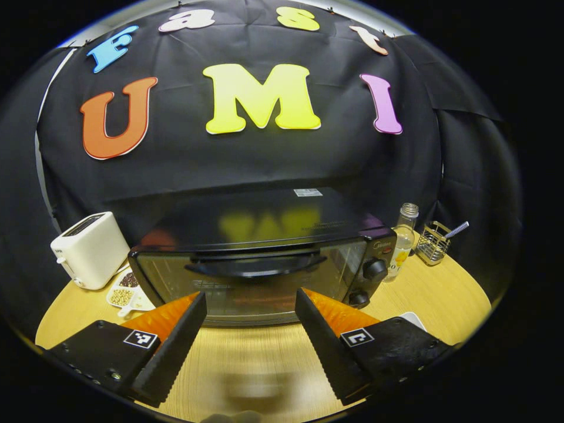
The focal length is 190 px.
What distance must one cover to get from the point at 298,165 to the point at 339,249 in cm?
39.4

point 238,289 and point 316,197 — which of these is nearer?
point 238,289

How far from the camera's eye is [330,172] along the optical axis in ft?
1.848

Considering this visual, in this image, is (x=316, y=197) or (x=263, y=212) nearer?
(x=263, y=212)

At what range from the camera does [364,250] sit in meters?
0.198

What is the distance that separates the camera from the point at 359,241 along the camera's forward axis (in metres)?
0.195

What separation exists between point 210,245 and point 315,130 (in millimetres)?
497

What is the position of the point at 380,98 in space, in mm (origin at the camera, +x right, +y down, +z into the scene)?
(387, -463, 498)

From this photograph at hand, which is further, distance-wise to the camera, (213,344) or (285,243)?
(213,344)

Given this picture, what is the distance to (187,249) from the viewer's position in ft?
0.554

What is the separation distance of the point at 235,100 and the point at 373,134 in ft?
1.513

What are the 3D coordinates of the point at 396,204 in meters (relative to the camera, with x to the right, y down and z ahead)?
(0.479, -0.037, 0.672)

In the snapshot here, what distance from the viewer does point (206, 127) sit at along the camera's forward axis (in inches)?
17.29

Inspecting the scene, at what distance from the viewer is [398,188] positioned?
0.647 meters

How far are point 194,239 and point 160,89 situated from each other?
1.801 ft

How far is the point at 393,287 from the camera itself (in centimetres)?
32.0

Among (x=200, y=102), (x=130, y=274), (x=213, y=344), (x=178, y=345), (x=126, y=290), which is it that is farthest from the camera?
(x=200, y=102)

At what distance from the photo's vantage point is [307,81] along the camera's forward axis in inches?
18.15

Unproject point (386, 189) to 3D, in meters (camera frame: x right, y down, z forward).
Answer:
(0.404, -0.095, 0.634)

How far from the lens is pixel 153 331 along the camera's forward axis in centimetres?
6.4

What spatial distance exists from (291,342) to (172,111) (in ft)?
2.192

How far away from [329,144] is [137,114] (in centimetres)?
60.2

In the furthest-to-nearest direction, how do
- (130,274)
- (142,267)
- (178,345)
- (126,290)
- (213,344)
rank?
(130,274) → (126,290) → (213,344) → (142,267) → (178,345)
